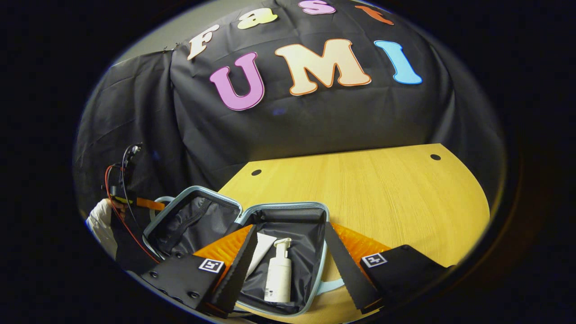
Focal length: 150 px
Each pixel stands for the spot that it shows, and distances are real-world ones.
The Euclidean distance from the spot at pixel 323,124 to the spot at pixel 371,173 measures 12.5 in.
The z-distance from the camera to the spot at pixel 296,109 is 23.5 in.
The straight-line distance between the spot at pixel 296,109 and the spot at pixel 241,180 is 18.1 in.
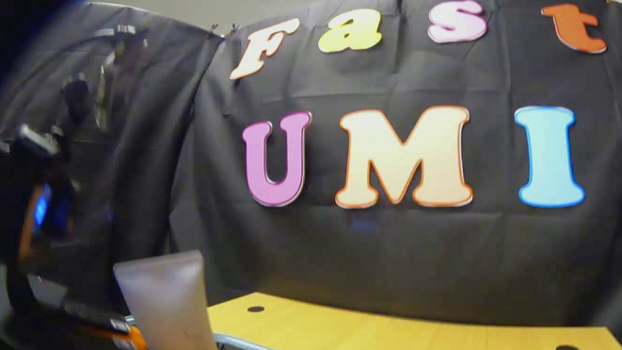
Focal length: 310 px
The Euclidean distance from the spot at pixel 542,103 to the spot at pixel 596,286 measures 23.0 in.
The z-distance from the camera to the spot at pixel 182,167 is 48.6 in.
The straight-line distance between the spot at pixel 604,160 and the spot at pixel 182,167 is 58.3 in.
